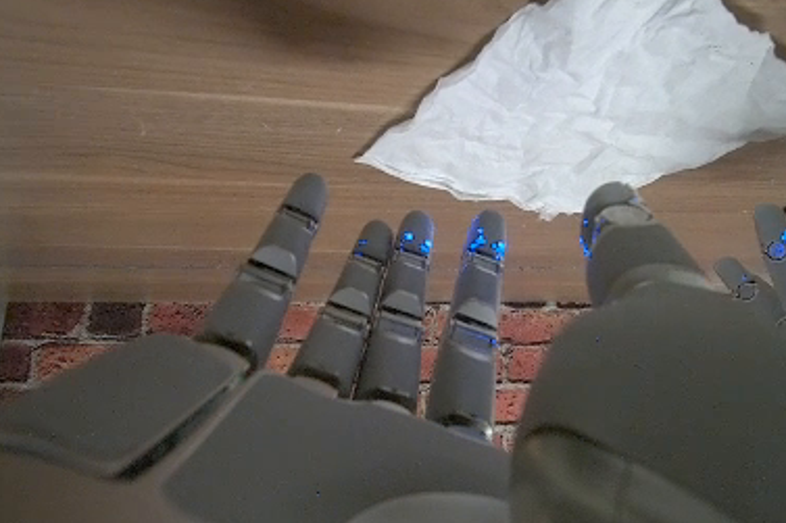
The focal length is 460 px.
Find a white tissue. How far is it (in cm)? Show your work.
Location: (622, 82)
Edge pixels: (362, 161), (743, 26)
Span in the image = √((743 - 362)² + (161 - 26)²) = 404 px
Real span ≈ 19.9 cm
Distance from the camera = focal length × real span / span in the image = 460 × 19.9 / 404 = 22.7 cm
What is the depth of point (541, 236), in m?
0.478
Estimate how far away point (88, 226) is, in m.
0.411
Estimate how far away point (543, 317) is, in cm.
89.2
